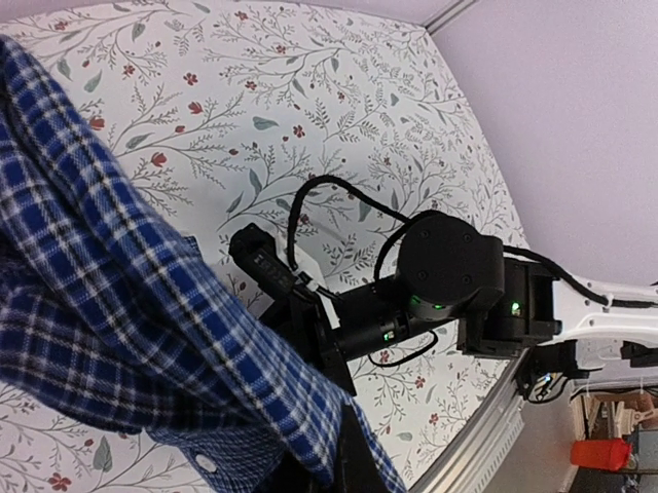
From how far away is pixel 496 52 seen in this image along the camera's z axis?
652 millimetres

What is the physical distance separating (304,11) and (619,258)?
2.630 ft

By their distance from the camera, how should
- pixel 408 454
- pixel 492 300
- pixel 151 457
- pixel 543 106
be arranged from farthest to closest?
pixel 543 106
pixel 408 454
pixel 151 457
pixel 492 300

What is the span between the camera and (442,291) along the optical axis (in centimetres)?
19.4

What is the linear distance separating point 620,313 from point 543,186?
537 mm

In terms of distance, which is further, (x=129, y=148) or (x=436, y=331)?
(x=436, y=331)

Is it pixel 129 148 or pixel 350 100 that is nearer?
pixel 129 148

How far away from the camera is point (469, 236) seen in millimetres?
203

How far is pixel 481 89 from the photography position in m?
0.709

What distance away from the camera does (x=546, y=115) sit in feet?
2.040

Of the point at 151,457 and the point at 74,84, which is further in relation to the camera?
the point at 74,84

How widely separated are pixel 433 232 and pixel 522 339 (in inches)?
4.79

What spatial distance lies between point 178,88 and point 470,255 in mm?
326

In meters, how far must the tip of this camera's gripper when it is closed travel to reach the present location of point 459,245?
0.144

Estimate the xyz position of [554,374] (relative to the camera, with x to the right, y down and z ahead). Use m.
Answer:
(0.511, 0.296, 0.631)

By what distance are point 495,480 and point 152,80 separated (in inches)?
30.46

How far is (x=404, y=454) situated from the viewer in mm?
377

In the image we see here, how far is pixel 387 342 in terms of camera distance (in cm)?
27.1

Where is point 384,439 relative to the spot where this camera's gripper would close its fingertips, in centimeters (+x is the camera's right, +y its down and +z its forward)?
(6.9, 18.2, 27.4)

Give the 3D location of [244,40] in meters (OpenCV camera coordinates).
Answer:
(-0.105, -0.260, 0.393)

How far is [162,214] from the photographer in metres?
0.295

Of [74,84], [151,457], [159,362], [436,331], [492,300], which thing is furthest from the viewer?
[436,331]

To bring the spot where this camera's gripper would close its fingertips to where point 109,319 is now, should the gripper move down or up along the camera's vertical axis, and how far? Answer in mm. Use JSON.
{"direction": "up", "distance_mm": 35}

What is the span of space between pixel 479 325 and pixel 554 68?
658mm

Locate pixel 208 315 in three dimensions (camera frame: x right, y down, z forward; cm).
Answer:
(-2.3, 1.4, 6.4)

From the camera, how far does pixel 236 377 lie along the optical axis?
62 millimetres

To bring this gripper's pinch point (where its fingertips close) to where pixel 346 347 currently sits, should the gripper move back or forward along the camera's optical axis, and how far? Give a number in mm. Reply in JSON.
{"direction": "forward", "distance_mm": 169}
